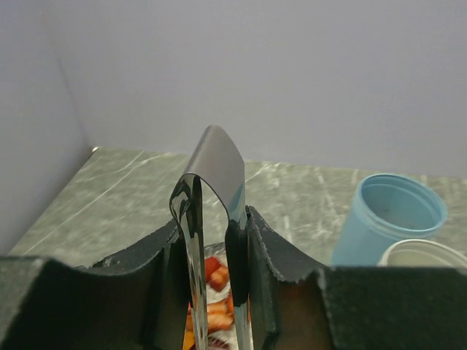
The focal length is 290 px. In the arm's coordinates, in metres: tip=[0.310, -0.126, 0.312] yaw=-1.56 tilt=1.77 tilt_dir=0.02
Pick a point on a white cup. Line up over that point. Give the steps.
White cup: pixel (419, 253)
Where the gripper would land: below the picture
Error right in the picture ≈ 0.228 m
Error up in the picture ≈ 0.096 m
Picture right, in the arm's axes = (cos(yaw), sin(yaw)) = (cos(-1.56), sin(-1.56)) = (0.011, -1.000)
Picture up, in the arm's axes = (-sin(yaw), cos(yaw)) = (1.000, 0.011)
Move = error right × picture right + error up × picture up = 0.228 × (0.011, -1.000) + 0.096 × (1.000, 0.011) = (0.099, -0.227) m
Goal = tip + move = (0.310, -0.126) + (0.099, -0.227) = (0.409, -0.353) m
Length of the move = √(0.099² + (-0.227)²) = 0.248 m
Lined up to begin with (within 0.02 m)? 0.248 ≥ 0.02, so no
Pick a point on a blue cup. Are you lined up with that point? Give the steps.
Blue cup: pixel (395, 208)
Where the gripper would land: below the picture
Error right in the picture ≈ 0.257 m
Error up in the picture ≈ 0.199 m
Picture right, in the arm's axes = (cos(yaw), sin(yaw)) = (cos(-1.56), sin(-1.56)) = (0.011, -1.000)
Picture up, in the arm's axes = (-sin(yaw), cos(yaw)) = (1.000, 0.011)
Move = error right × picture right + error up × picture up = 0.257 × (0.011, -1.000) + 0.199 × (1.000, 0.011) = (0.202, -0.255) m
Goal = tip + move = (0.310, -0.126) + (0.202, -0.255) = (0.512, -0.381) m
Length of the move = √(0.202² + (-0.255)²) = 0.325 m
Lined up (within 0.02 m)? 0.325 ≥ 0.02, so no
